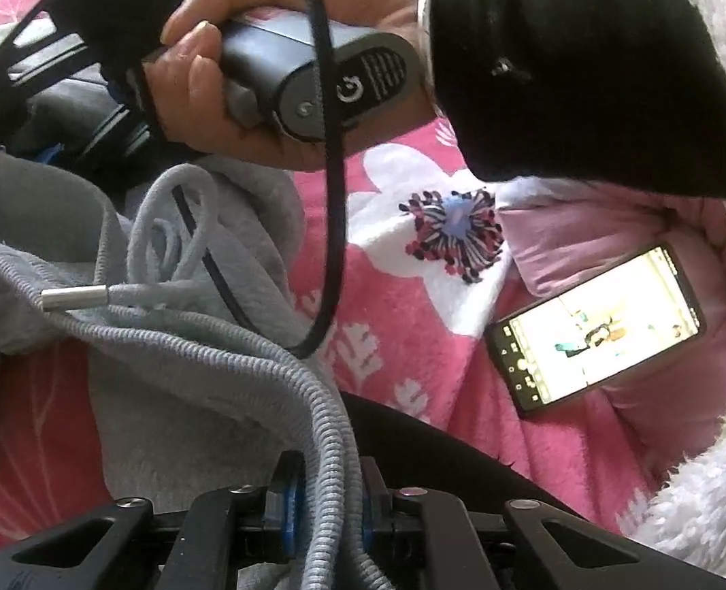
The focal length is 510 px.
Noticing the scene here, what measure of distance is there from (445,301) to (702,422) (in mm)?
233

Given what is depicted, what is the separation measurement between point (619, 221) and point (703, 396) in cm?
15.4

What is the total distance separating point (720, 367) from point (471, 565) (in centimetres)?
36.6

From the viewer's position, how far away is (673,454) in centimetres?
35.6

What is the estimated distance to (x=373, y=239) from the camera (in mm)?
403

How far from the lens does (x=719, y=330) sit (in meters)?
0.332

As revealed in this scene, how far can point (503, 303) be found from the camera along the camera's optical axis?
418 millimetres

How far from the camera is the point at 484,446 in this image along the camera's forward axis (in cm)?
32.9

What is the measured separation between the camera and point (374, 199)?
17.35 inches

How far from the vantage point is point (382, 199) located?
446 mm

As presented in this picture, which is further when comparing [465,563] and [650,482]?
[650,482]

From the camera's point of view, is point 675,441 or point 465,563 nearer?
point 465,563

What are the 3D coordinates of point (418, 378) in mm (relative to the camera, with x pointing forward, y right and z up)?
(342, 38, -55)

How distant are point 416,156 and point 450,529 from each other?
472 mm

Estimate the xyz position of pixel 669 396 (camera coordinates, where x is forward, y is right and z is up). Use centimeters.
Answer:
(35.1, 24.4, -7.3)

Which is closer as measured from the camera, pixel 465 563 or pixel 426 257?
pixel 465 563

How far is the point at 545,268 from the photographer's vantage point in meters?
0.405

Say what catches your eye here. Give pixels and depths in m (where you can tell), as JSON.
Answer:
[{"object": "phone", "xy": [599, 330], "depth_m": 0.352}, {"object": "black cable", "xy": [333, 175]}, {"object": "pink flowered bedspread", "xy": [392, 309], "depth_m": 0.370}]
